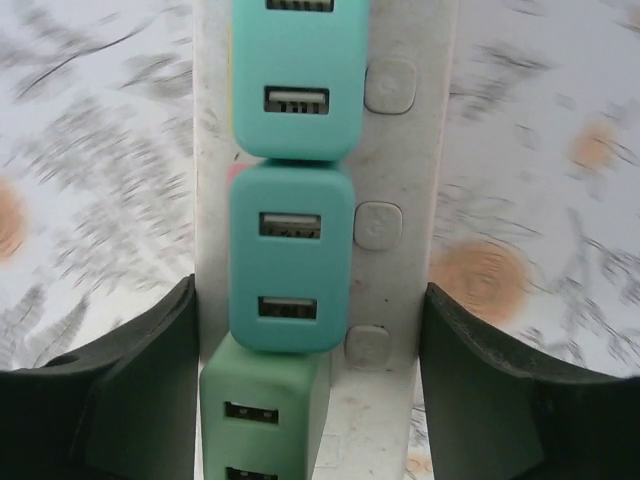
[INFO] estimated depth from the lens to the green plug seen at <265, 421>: 9.5cm.
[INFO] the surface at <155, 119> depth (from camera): 15.6cm.
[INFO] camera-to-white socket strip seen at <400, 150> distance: 11.9cm.
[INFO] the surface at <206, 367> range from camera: 9.6cm.
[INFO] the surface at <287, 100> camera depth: 8.8cm.
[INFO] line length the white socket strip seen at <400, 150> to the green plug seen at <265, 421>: 8.4cm.
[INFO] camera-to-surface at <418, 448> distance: 18.3cm.
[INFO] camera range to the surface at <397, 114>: 11.7cm.
